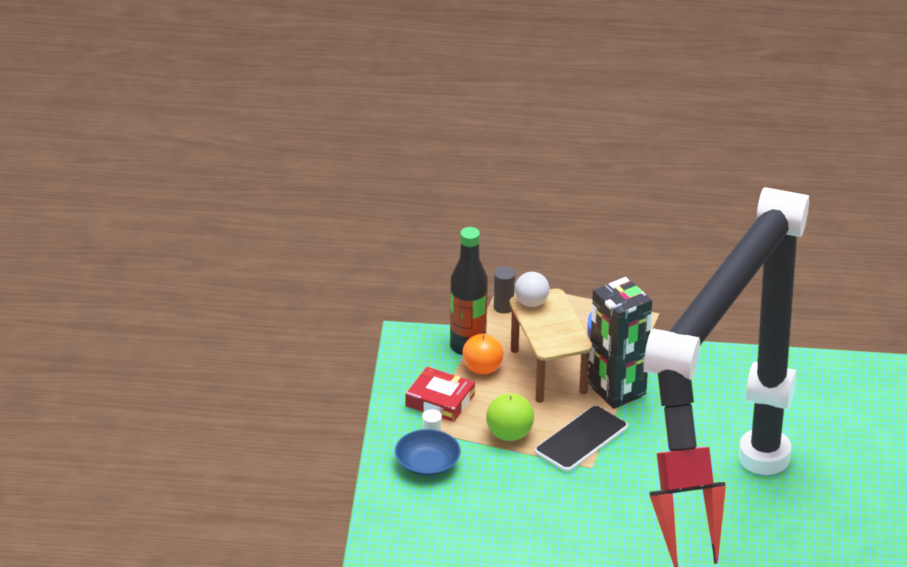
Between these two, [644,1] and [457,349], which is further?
[644,1]

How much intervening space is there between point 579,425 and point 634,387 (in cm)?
11.6

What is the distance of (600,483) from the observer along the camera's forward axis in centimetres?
506.2

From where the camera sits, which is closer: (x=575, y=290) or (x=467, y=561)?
(x=467, y=561)

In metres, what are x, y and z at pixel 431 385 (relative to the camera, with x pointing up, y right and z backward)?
(-0.163, -0.035, -5.198)

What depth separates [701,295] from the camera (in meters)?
4.609

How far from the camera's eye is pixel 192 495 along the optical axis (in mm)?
6412

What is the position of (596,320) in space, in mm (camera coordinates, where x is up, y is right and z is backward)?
(-59, 227, -5148)

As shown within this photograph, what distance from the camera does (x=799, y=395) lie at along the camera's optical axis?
17.179 feet

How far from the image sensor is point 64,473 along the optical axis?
645.8 centimetres

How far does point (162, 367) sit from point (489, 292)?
0.730 meters

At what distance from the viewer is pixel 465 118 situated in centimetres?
743.1

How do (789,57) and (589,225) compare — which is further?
(789,57)

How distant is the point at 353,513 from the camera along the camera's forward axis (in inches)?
196.91

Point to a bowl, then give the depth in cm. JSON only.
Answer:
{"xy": [427, 451], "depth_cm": 511.0}

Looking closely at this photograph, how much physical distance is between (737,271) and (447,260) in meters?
2.411

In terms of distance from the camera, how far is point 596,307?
513.3cm

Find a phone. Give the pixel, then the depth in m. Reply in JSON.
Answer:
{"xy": [581, 438], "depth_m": 5.131}

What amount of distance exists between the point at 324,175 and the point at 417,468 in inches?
88.47
